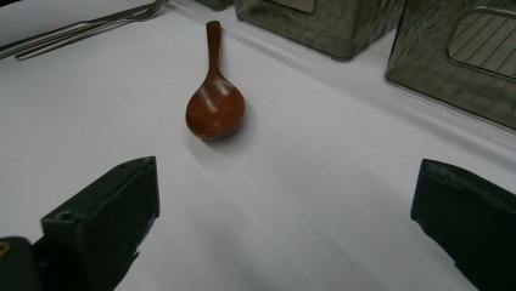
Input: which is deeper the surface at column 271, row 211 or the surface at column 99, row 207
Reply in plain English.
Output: The surface at column 271, row 211 is more distant.
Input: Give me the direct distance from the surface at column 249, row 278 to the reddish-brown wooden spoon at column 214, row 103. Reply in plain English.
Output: About 10.7 cm apart.
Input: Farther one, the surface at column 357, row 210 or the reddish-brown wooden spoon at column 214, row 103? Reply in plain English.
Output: The reddish-brown wooden spoon at column 214, row 103 is further away.
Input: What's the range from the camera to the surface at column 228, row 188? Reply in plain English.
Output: 15.3 cm or so.
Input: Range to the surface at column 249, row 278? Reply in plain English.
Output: The depth is 12.1 cm.
